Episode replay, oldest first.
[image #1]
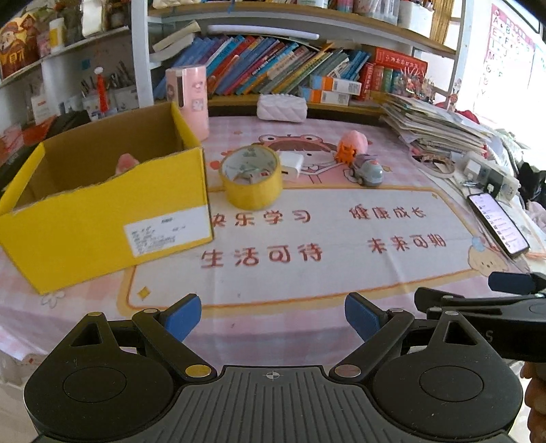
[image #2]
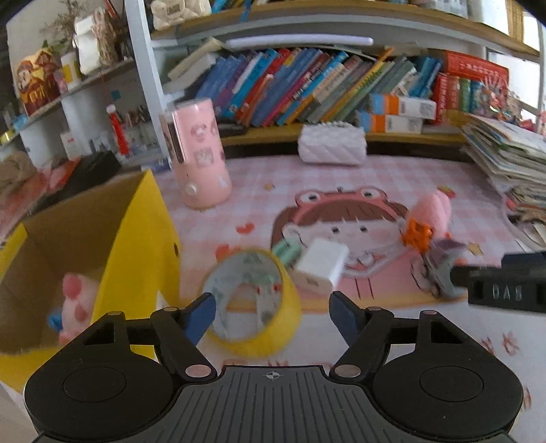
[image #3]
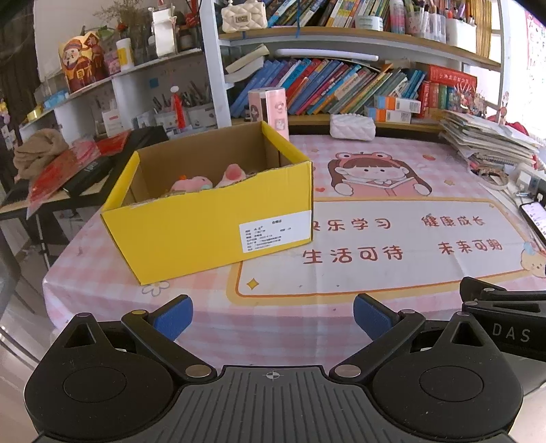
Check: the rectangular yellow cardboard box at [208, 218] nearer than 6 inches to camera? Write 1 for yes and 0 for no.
0

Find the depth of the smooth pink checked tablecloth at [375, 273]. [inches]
11.4

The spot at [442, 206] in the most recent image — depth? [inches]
15.2

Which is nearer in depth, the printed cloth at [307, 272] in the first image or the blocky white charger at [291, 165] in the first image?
printed cloth

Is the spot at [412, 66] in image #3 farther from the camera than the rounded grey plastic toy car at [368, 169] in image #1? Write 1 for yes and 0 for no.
1

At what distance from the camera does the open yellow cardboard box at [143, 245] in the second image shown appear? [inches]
8.0

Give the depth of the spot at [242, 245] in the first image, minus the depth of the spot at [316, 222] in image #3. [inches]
-3.4

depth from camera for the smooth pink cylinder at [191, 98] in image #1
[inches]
16.6

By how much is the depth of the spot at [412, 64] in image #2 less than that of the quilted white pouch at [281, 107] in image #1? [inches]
6.1

